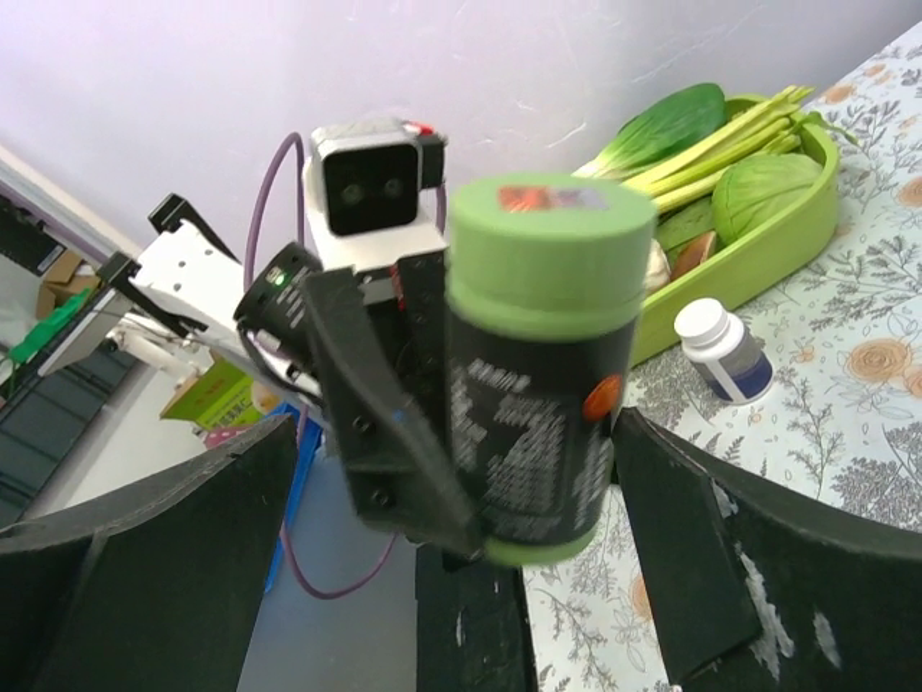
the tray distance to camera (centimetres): 49.0
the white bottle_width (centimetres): 4.8
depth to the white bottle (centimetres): 43.3
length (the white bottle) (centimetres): 9.5
